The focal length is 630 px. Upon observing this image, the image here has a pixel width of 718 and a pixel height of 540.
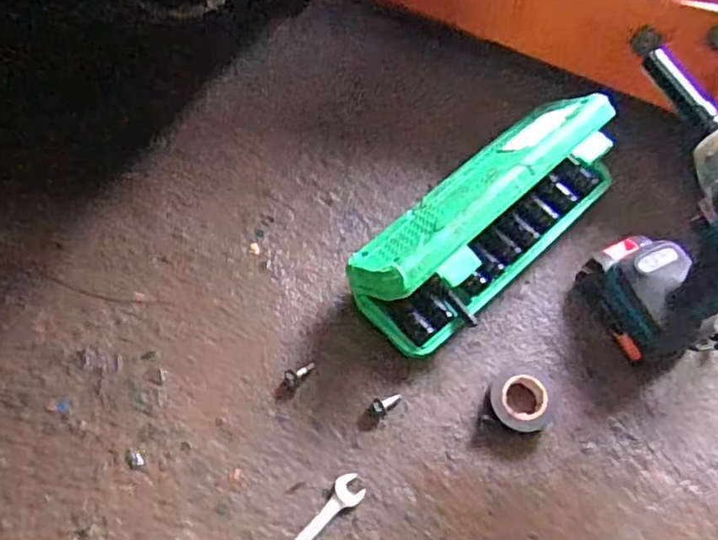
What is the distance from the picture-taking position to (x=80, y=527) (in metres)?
0.514

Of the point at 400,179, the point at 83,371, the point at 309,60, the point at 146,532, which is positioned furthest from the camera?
the point at 309,60

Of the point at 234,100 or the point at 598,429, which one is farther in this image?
the point at 234,100

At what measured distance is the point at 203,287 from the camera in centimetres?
61.0

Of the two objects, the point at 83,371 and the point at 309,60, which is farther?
the point at 309,60

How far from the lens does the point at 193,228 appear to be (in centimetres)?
63.8

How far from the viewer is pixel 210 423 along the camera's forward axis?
0.552 metres

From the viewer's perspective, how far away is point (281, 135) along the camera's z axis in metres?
0.694

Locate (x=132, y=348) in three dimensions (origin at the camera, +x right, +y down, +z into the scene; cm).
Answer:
(-20.9, 7.3, 58.1)

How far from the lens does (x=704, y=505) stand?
1.767 feet

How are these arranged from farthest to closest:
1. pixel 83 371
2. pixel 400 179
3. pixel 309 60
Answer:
pixel 309 60
pixel 400 179
pixel 83 371

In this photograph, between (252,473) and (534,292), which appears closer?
(252,473)

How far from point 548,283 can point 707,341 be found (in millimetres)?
147

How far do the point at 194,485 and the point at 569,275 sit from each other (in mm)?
400

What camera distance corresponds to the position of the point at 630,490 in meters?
0.539

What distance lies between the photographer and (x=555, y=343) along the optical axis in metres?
0.594

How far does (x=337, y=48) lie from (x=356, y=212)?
0.702ft

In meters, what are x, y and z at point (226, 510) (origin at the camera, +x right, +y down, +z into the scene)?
(-0.112, 0.202, 0.523)

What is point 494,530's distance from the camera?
0.524 metres

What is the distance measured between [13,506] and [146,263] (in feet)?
0.790

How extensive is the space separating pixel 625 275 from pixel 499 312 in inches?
4.58

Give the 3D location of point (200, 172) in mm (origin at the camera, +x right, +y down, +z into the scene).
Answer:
(-165, -101, 668)

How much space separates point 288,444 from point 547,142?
1.148 feet
